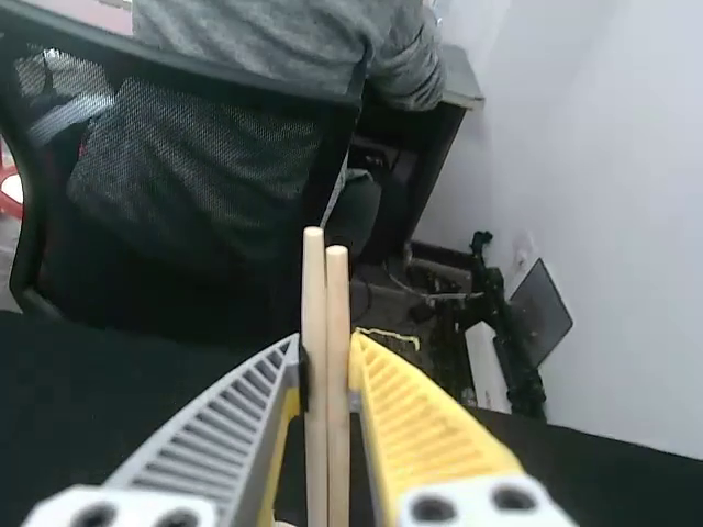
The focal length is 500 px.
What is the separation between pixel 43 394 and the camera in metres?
0.386

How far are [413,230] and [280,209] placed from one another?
3.412 ft

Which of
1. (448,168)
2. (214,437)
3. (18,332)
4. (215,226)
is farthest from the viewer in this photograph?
(448,168)

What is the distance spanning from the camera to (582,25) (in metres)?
1.191

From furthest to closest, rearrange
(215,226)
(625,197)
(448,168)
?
1. (448,168)
2. (625,197)
3. (215,226)

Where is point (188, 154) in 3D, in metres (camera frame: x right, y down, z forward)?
(-0.168, -0.115, 0.557)

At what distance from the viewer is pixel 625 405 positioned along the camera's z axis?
0.908m

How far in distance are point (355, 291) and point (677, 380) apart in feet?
3.025

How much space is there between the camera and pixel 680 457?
0.504 metres

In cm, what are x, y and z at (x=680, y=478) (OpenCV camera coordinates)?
(33.2, 21.5, 48.3)

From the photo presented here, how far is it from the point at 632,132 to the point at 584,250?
0.259 meters

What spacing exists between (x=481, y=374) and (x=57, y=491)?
3.721 ft

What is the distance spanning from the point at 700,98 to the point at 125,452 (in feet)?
3.227

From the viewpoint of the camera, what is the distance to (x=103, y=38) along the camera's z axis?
469mm

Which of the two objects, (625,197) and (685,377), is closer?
(685,377)

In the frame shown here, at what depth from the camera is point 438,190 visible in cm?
161.8

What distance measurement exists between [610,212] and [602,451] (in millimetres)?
680

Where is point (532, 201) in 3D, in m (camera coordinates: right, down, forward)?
(0.508, -0.147, 1.323)

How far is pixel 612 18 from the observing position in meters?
1.094

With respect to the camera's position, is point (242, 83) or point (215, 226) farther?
point (215, 226)

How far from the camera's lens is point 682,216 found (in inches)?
33.22

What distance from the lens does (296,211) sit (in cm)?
61.5
